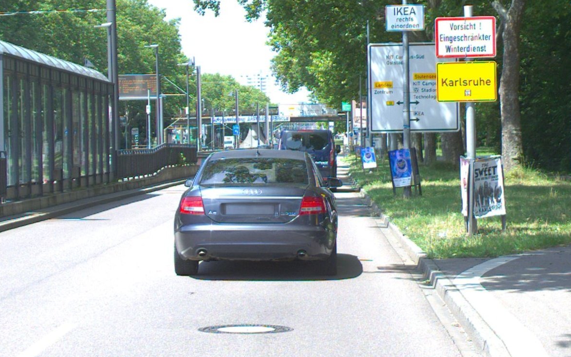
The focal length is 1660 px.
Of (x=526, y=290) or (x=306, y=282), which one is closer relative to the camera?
(x=526, y=290)

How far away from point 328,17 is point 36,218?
143 ft

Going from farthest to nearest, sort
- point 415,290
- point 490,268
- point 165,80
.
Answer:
point 165,80
point 490,268
point 415,290

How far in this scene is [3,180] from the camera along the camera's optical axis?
2958 cm

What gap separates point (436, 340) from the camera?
13004 millimetres

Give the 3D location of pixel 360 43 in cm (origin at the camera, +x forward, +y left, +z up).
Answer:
(7378, -334, 600)

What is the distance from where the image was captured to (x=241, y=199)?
17458 mm

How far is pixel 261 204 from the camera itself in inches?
693

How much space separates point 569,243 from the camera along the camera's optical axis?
74.7 feet

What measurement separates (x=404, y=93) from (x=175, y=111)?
9.16m

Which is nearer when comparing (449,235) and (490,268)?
(490,268)

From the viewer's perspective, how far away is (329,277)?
720 inches

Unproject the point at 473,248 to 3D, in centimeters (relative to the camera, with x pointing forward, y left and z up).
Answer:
(2162, -246, -90)

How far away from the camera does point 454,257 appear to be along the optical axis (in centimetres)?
2006

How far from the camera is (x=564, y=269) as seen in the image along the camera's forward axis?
18.3 m

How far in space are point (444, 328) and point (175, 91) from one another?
1994 inches

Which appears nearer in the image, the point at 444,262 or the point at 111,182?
the point at 444,262

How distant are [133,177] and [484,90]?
23818mm

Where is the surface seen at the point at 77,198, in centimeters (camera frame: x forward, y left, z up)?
(3707, 465, -44)

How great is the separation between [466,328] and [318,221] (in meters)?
3.92

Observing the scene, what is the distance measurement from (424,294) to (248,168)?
2587mm

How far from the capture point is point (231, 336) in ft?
42.7

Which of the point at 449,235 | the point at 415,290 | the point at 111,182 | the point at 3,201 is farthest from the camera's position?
the point at 111,182
